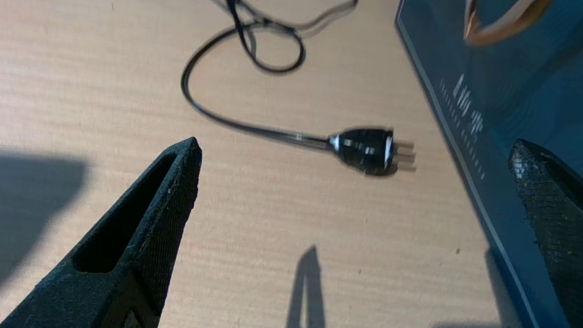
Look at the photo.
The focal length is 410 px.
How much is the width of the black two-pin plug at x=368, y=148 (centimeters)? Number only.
3.2
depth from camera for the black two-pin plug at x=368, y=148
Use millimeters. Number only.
278
